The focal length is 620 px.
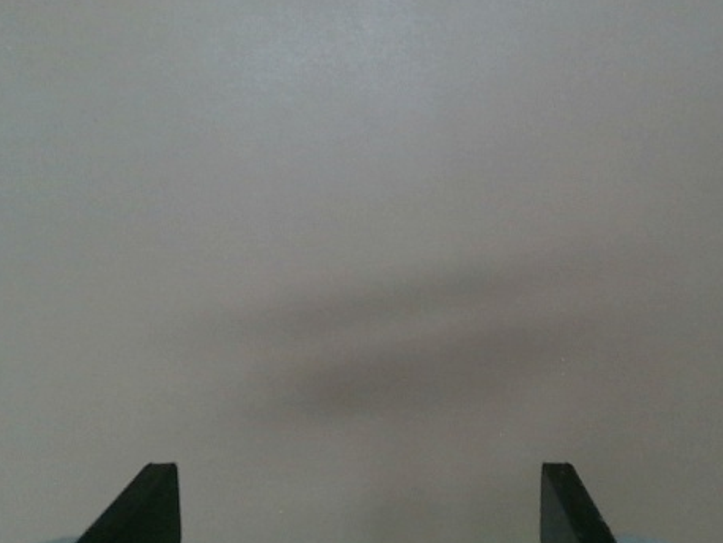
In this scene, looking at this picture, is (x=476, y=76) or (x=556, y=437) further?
(x=556, y=437)

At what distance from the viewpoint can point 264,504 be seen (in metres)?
0.678

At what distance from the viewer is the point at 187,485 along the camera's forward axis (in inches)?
26.60

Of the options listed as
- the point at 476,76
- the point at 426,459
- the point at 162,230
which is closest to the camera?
the point at 476,76

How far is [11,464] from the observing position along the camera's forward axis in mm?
677

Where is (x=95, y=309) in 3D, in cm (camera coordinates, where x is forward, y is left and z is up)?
(63.6, 26.7, -3.7)

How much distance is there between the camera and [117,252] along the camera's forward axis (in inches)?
24.49

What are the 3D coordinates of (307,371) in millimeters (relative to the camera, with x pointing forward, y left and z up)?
(642, 54, -102)

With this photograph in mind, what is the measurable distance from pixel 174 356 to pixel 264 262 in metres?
0.138

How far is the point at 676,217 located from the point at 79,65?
0.598 meters

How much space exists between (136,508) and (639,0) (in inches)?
23.69

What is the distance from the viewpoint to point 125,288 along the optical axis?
0.630 metres

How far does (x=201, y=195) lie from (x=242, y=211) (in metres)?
0.042

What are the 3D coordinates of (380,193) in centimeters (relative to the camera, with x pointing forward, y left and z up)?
(59.9, -1.9, 7.6)

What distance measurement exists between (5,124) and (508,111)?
18.97 inches

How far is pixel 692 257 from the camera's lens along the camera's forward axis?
0.601 metres

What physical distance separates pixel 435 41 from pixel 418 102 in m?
0.058

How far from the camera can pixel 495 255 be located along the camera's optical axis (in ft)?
1.995

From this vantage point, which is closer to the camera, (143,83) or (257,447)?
(143,83)

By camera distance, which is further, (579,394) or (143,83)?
(579,394)

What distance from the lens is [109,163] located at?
0.602 m

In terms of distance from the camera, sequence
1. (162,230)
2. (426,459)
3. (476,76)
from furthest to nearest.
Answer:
(426,459) → (162,230) → (476,76)

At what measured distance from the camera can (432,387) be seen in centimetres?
64.2
